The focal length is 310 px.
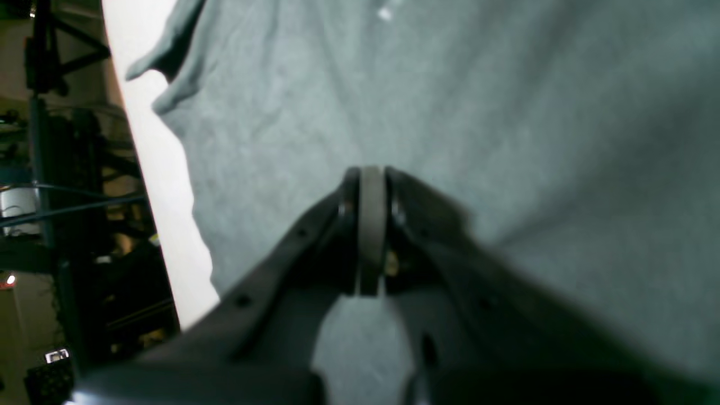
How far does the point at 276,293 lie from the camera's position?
0.07 metres

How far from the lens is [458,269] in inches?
2.82

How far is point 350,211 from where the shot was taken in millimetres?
96

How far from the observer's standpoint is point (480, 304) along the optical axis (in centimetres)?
6.2

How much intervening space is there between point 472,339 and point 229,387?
42 millimetres

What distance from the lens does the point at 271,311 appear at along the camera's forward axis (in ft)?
0.20

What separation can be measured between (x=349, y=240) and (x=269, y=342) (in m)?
0.04

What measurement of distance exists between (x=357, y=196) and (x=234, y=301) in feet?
0.17

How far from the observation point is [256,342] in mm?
56

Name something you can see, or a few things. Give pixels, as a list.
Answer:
- t-shirt (507, 113)

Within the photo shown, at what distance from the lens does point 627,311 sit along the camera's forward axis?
0.09 meters

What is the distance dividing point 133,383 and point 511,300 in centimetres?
6.5

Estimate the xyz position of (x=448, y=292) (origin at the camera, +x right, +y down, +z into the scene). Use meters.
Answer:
(0.018, 0.019, 0.068)

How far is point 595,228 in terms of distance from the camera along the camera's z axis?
0.09m

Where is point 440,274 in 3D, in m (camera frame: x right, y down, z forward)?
(0.018, 0.016, 0.072)
